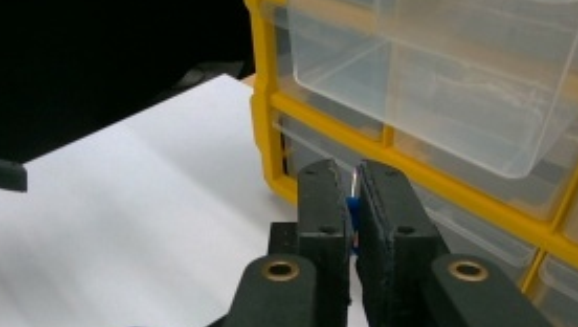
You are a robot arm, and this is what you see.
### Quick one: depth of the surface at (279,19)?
13.4 in

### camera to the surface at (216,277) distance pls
15.5 in

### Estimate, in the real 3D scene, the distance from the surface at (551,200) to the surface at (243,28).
68.9 in

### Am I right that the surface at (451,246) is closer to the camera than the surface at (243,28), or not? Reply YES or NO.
YES

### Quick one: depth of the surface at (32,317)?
14.8 in

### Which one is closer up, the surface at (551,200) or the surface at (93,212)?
the surface at (551,200)

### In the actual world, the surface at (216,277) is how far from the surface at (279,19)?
8.6 in

